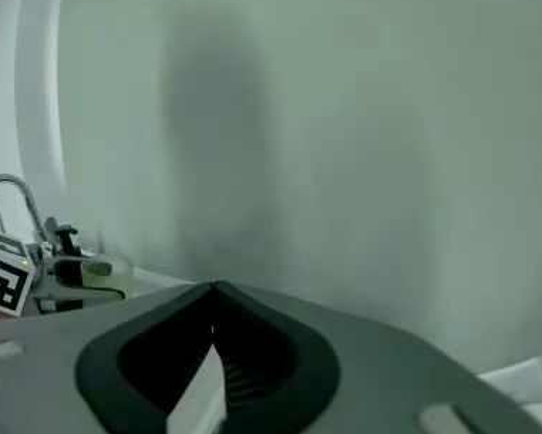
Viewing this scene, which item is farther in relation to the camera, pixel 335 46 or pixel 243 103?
pixel 243 103

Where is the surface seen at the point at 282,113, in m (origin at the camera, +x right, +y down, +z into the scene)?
(0.022, -0.157, 0.310)

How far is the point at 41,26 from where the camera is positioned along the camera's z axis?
294 millimetres

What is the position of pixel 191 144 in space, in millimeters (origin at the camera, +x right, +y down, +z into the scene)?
(-145, -134, 364)

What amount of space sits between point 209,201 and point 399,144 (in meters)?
0.327

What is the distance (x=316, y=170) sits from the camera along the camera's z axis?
12.94 inches

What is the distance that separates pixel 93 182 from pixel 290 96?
58.8 cm

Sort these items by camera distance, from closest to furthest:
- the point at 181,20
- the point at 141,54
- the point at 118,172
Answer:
1. the point at 181,20
2. the point at 141,54
3. the point at 118,172

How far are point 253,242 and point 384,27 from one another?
40.5cm

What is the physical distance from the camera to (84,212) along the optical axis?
1.791 ft

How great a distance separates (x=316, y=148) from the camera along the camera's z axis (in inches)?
12.52

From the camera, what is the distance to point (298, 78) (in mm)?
286

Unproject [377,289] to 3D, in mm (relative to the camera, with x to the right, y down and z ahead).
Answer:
(185, 126, 369)

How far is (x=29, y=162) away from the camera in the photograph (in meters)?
0.412

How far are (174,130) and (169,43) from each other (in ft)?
0.590

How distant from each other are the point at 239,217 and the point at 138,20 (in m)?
0.491

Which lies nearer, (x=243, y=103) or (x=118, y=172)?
(x=243, y=103)

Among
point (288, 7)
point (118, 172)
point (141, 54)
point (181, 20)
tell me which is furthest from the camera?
point (118, 172)

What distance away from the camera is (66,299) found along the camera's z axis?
172 millimetres

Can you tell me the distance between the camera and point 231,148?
1.144 feet

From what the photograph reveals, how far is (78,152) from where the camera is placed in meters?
0.469

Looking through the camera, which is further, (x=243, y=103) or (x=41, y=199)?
(x=41, y=199)

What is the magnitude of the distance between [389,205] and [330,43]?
253mm
